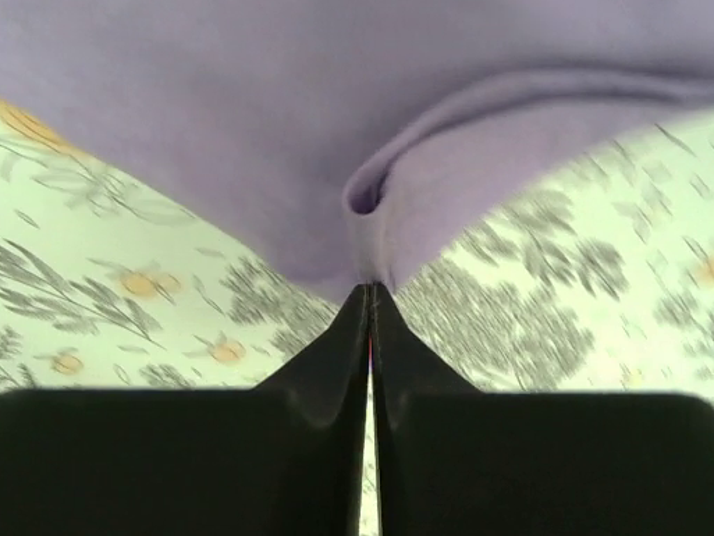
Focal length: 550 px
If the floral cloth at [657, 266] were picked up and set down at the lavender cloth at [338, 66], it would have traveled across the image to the left.
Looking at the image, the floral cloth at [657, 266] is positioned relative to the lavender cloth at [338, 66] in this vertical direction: down.
